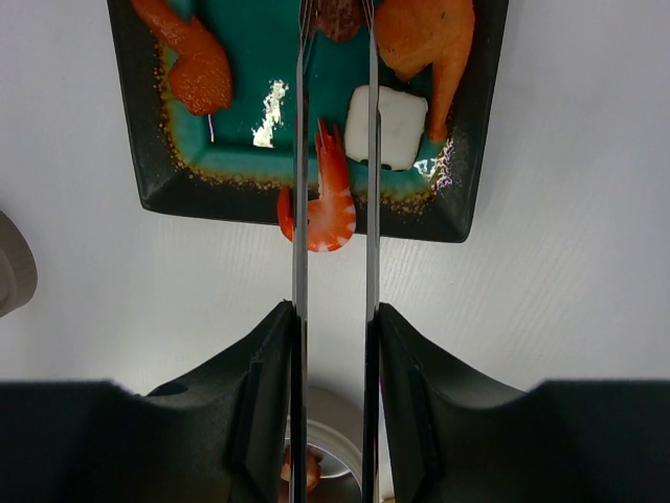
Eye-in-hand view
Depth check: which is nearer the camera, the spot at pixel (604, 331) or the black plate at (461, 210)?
The black plate at (461, 210).
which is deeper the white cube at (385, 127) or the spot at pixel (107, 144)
The spot at pixel (107, 144).
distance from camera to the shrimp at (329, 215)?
23.7 centimetres.
